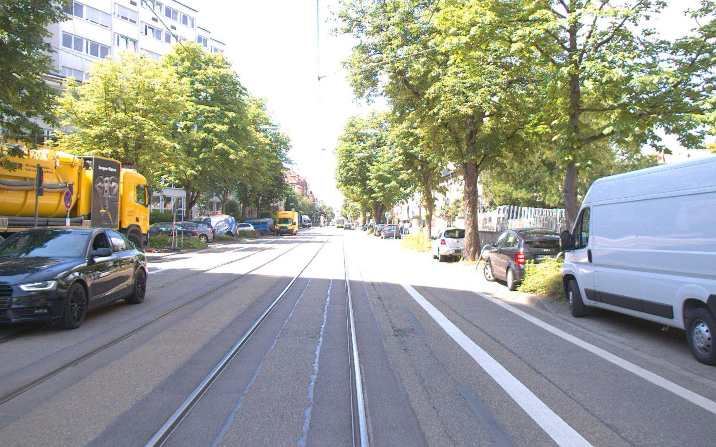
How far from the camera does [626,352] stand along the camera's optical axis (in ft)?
27.9

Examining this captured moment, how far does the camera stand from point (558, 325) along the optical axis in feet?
34.9

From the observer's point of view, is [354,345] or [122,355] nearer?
[122,355]

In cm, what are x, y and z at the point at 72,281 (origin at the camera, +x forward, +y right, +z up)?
(910, -414, -80)

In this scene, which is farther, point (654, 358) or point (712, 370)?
point (654, 358)

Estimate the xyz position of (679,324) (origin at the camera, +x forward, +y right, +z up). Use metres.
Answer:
(8.35, 4.29, -1.29)

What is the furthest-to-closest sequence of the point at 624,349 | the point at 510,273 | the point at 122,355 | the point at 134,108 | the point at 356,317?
the point at 134,108, the point at 510,273, the point at 356,317, the point at 624,349, the point at 122,355

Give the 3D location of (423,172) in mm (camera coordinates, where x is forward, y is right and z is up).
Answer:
(36585, 3859, 2833)

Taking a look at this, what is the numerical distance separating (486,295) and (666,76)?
6200 mm

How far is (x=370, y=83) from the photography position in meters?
24.9

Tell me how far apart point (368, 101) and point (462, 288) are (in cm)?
1255

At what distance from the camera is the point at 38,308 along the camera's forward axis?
8.77m

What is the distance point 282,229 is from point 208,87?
1197 inches

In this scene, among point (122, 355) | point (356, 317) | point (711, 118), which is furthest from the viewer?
point (711, 118)

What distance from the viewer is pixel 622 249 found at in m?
9.62

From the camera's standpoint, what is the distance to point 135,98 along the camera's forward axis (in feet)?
115

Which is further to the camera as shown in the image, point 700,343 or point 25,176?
point 25,176

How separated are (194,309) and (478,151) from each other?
14811mm

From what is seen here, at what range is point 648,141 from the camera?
14.7 metres

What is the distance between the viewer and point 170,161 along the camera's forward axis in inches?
1429

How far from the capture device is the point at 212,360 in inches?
280

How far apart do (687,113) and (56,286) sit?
39.1 feet

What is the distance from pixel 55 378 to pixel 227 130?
1539 inches
